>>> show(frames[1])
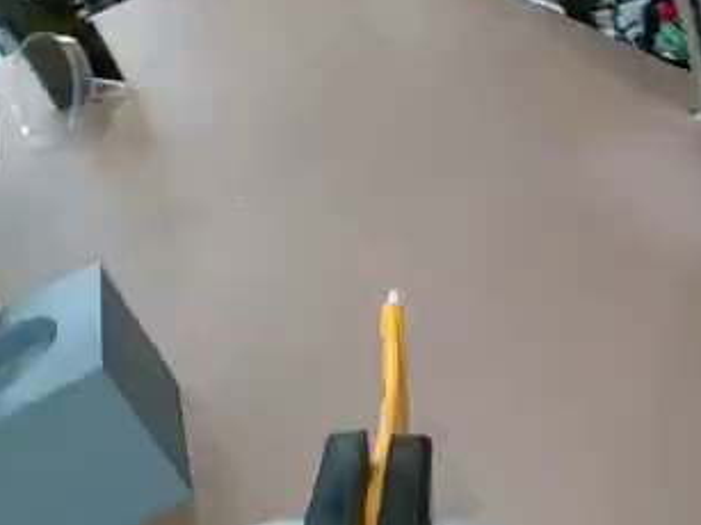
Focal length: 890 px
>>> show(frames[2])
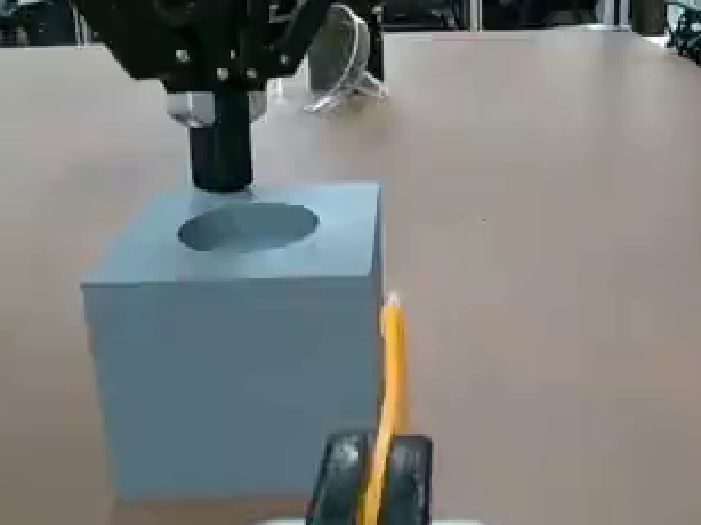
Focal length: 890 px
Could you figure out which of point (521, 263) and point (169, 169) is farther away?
point (169, 169)

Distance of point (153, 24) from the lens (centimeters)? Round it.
32

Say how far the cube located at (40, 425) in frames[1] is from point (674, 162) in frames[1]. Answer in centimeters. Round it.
33

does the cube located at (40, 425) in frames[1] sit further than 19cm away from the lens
yes

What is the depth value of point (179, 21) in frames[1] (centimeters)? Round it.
116

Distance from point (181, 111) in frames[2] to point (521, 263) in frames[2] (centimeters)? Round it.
22

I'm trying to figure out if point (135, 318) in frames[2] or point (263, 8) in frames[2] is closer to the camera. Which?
point (135, 318) in frames[2]

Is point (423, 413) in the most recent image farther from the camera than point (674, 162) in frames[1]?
no

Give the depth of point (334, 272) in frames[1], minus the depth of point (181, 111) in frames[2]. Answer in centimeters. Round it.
17

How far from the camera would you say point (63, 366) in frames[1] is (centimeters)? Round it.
37

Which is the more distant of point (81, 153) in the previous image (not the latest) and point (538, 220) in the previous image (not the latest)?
point (81, 153) in the previous image (not the latest)

